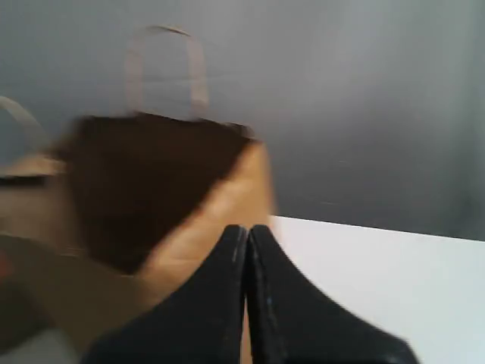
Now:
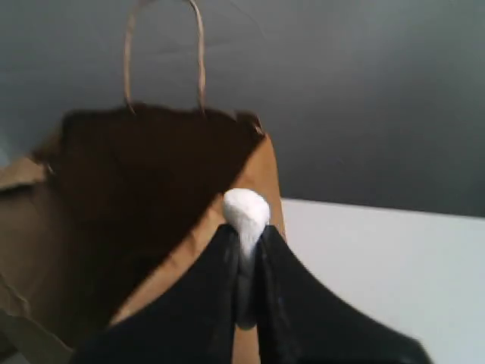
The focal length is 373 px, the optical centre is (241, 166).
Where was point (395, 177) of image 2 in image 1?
[360, 205]
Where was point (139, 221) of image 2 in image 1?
[130, 221]
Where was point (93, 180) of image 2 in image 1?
[95, 178]
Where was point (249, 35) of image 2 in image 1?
[235, 69]
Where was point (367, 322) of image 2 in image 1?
on the gripper
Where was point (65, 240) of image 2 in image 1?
[63, 233]
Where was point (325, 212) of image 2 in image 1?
[297, 228]
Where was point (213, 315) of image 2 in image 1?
on the gripper
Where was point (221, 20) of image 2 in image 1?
[211, 54]
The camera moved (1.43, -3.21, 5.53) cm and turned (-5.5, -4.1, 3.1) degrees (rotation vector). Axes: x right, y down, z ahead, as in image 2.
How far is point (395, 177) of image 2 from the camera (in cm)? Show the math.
Same point in image 1: (360, 205)
Lens distortion: small
Without the rotation = (360, 205) rotated by (5.5, 4.1, -3.1) degrees = (391, 162)
Disparity in y = 162 − 177 = -15 px
Pixels from centre = 162 − 166 = -4 px
Depth = (focal length × move down − pixels from centre × move ahead) / disparity = (373 × (-3.21) − (-4) × 5.53) / (-15) = (-1197.33 − (-22.12)) / (-15) = -1175.21 / (-15) = 78.3 cm
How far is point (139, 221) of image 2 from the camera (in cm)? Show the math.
Same point in image 1: (130, 221)
Lens distortion: small
Without the rotation = (130, 221) rotated by (5.5, 4.1, -3.1) degrees = (162, 189)
Disparity in y = 189 − 221 = -32 px
Pixels from centre = 189 − 166 = 23 px
Depth = (focal length × move down − pixels from centre × move ahead) / disparity = (373 × (-3.21) − 23 × 5.53) / (-32) = (-1197.33 − 127.19) / (-32) = -1324.52 / (-32) = 41.4 cm
